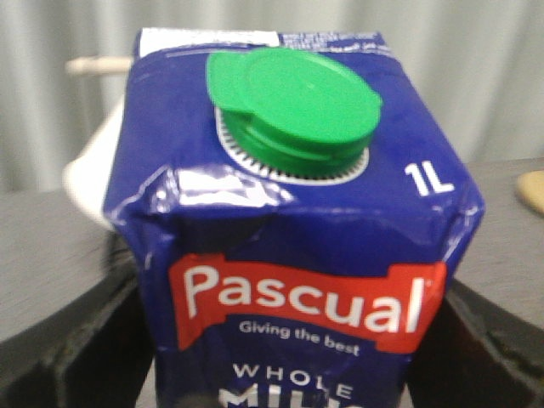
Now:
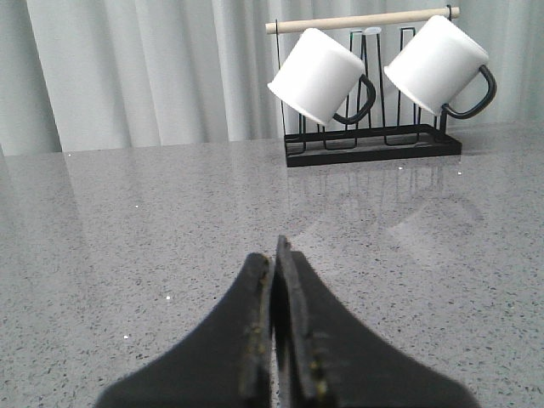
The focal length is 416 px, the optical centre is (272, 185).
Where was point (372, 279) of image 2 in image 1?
out of view
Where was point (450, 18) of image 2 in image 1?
hidden
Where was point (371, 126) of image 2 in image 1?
hidden
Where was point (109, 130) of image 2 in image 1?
out of view
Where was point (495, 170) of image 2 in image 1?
hidden
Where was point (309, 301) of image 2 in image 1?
on the gripper
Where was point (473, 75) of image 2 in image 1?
hidden
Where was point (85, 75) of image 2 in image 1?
out of view
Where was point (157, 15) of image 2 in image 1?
out of view
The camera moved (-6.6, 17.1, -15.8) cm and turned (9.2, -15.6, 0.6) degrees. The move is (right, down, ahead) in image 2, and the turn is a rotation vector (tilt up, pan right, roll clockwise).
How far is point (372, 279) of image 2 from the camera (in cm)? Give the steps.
Match in image 1: out of view, so can't triangulate
Depth ≈ 29.2 cm
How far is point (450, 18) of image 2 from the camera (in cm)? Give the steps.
Match in image 1: hidden, so can't triangulate
Depth ≈ 53.8 cm
